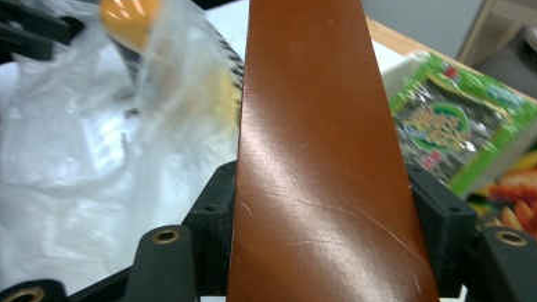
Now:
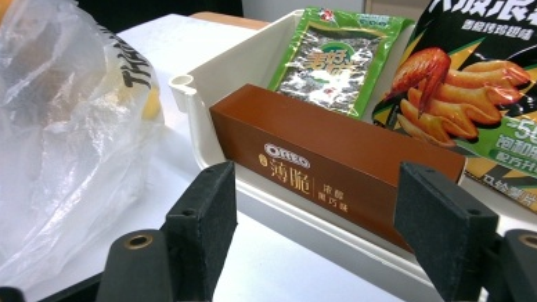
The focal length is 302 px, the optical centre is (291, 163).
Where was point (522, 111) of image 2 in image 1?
out of view
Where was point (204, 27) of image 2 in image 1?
hidden
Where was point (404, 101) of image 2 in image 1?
[508, 210]
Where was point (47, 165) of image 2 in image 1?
[162, 197]
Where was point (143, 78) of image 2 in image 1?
hidden
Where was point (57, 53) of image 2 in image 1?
[185, 79]
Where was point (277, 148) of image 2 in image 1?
hidden
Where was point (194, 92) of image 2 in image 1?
hidden
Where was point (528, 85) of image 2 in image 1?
out of view
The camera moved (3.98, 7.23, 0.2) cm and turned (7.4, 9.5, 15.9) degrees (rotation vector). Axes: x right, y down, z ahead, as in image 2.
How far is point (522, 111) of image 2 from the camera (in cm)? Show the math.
Match in image 1: out of view, so can't triangulate
Depth by eye ≈ 18.6 cm
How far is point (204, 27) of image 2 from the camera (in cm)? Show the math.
Match in image 1: hidden, so can't triangulate
Depth by eye ≈ 55.3 cm
